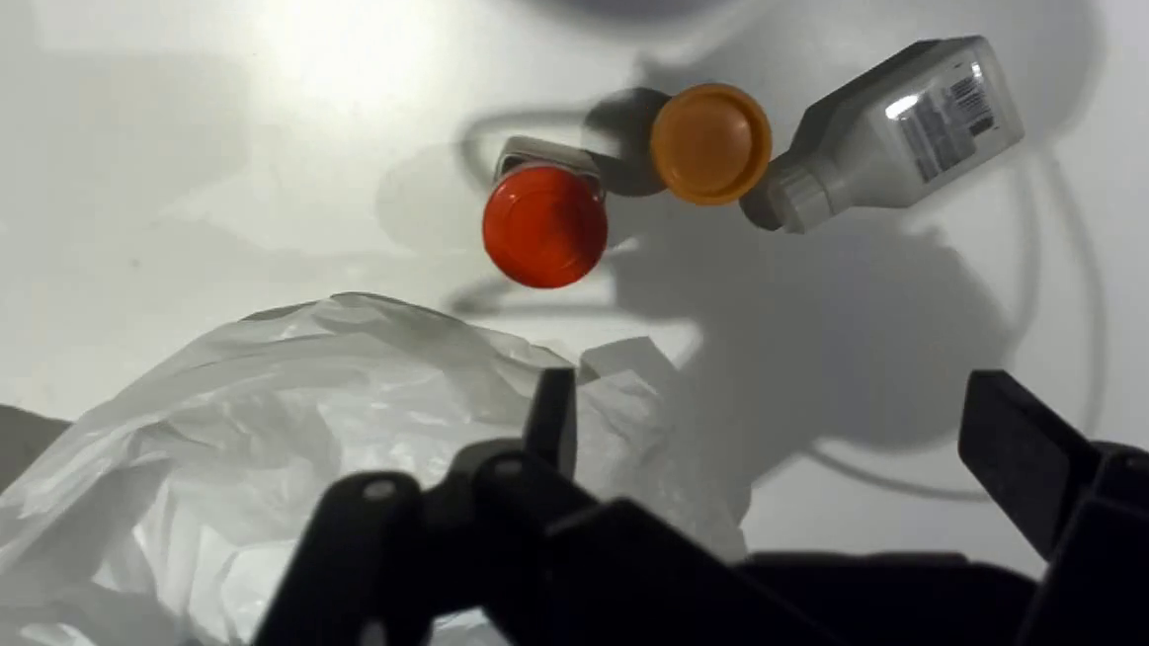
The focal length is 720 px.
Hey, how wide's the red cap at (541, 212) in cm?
4.6 cm.
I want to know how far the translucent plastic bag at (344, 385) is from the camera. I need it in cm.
30.7 cm.
